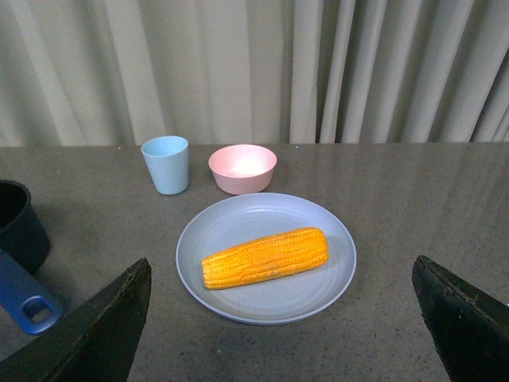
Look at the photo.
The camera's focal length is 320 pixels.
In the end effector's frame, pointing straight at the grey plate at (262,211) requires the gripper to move down.
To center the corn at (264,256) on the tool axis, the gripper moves 0.2 cm right and 17.3 cm down.
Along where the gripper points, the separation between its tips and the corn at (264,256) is 20.3 cm.
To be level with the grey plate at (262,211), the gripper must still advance 33.6 cm.
